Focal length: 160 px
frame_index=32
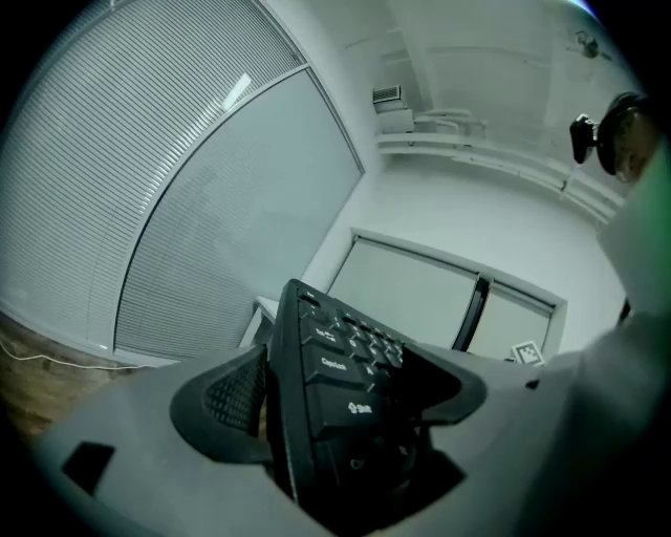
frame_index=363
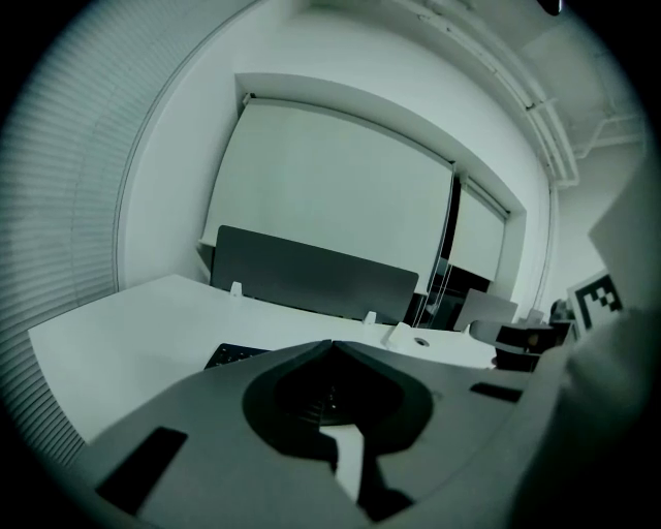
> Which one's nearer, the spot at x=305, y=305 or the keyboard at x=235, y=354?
the keyboard at x=235, y=354
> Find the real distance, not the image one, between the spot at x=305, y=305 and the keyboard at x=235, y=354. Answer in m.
approximately 0.33 m
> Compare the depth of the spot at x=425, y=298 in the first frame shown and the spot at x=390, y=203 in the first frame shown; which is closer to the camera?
the spot at x=425, y=298 in the first frame shown
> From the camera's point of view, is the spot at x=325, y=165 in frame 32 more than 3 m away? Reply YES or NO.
NO
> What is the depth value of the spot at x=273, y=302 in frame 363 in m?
approximately 0.56 m
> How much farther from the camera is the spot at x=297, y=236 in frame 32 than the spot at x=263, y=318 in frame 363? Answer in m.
0.81 m
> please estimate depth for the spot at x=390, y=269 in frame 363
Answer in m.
approximately 0.57 m
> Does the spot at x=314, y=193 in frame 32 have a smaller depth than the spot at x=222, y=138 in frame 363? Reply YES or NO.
NO
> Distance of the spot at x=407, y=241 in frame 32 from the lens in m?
approximately 1.42 m
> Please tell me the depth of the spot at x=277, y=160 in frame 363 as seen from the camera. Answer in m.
approximately 0.64 m
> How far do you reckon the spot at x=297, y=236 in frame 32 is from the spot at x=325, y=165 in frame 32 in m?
approximately 0.67 m
